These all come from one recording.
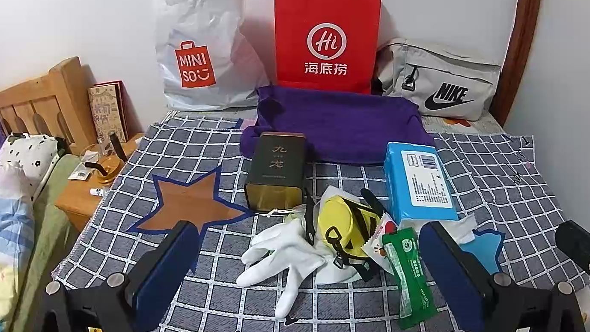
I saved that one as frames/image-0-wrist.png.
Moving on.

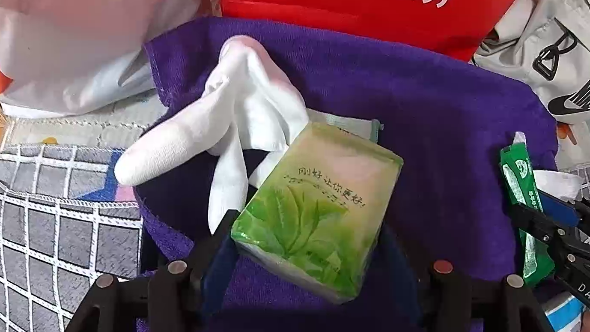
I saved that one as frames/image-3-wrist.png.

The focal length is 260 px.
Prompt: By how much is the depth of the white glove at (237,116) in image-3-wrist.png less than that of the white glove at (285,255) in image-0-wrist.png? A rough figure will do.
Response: 15 cm.

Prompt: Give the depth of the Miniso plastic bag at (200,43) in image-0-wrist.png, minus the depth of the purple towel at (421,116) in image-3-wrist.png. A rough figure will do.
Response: 26 cm.

